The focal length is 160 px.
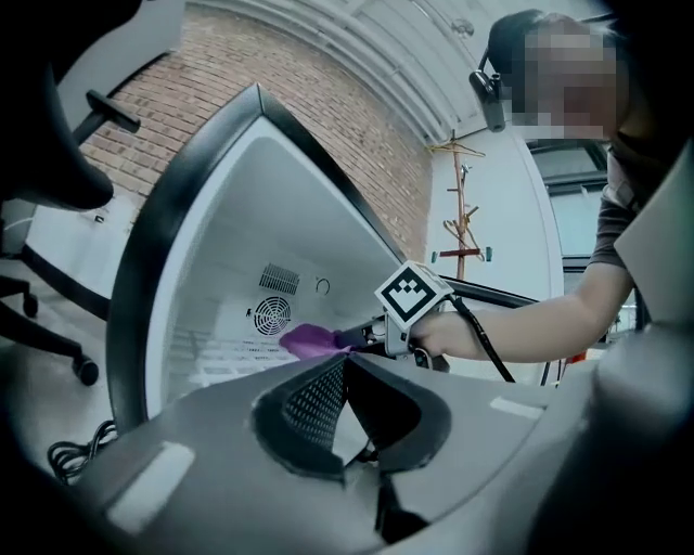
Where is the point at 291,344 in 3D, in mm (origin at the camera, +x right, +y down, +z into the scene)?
(-116, 145, 316)

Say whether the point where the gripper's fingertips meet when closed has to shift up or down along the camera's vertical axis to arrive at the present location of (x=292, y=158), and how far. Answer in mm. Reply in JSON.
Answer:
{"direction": "up", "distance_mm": 136}

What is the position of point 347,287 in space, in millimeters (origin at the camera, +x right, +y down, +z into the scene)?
(1, 35, 438)

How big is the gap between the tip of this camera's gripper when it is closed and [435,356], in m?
0.15

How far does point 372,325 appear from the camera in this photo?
23.4cm

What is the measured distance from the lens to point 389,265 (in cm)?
27.9

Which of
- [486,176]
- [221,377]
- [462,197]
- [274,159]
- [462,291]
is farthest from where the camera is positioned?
[486,176]

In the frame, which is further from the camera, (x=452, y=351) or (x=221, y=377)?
(x=221, y=377)

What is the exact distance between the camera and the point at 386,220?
1.17m

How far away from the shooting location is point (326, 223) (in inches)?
7.52

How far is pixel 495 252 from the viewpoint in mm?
1005

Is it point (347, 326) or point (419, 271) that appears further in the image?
point (347, 326)

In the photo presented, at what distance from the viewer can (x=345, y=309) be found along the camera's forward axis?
42.6 cm

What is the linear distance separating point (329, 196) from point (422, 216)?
1642 mm

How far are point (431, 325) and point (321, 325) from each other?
30.4 centimetres

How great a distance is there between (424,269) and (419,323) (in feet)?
0.24

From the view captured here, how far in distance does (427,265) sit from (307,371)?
1.61 m

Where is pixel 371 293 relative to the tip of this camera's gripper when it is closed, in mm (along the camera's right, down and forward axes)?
(51, -8, 284)

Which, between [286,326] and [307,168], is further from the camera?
[286,326]

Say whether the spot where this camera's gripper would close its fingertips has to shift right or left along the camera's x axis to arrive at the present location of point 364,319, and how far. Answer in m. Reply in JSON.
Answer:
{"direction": "right", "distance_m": 0.035}

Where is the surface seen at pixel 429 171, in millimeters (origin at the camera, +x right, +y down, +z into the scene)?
(1003, -1249, 1670)

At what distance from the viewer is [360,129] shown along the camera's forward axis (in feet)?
3.36

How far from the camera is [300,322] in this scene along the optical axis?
1.236ft

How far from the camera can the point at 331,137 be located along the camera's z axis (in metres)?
0.88

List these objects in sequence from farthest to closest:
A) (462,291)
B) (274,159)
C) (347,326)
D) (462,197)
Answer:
(462,197), (347,326), (462,291), (274,159)

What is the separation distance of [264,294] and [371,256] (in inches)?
8.52

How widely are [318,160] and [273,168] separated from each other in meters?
0.04
